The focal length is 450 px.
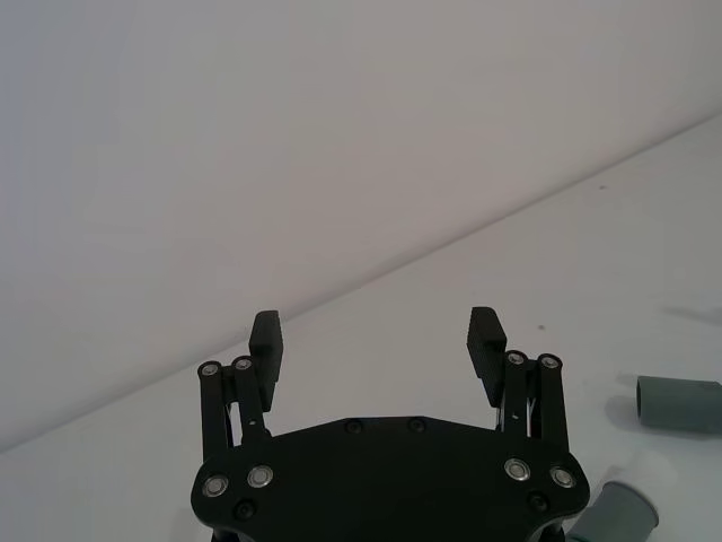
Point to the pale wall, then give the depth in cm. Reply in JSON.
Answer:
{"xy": [283, 136], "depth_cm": 31.3}

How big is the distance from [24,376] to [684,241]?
1.725 ft

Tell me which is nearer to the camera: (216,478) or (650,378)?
(216,478)

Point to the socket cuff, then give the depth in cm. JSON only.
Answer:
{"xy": [677, 402], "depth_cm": 22.5}

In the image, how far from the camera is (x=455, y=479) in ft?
0.311

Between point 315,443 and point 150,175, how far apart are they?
22.9 centimetres

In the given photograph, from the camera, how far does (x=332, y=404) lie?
0.274 meters

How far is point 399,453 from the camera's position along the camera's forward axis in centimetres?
10.0

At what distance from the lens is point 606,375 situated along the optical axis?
27.2cm

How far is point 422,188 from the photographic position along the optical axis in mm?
417

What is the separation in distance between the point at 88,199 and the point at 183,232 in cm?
5.9

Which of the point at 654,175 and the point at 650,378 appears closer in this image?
the point at 650,378

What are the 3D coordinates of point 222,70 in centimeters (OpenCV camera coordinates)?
(-8.4, -12.5, 27.1)

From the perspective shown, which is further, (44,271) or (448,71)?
(448,71)

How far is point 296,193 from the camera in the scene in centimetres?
34.0

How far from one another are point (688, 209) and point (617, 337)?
245 millimetres

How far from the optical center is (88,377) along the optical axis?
29.6 centimetres

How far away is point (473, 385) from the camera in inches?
10.85

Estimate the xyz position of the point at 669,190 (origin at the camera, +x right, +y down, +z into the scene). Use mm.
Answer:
(347, -93, 493)
